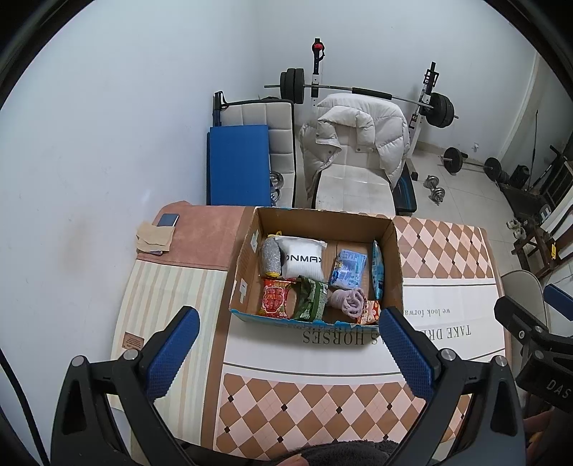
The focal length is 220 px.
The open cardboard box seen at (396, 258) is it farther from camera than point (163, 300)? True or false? false
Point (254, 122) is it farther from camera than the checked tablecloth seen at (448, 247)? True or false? true
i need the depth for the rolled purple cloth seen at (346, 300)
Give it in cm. about 41.4 centimeters
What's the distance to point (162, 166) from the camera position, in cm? about 65.7 centimeters
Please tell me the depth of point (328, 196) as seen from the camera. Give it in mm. about 1082 millimeters
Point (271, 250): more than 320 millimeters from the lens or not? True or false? true
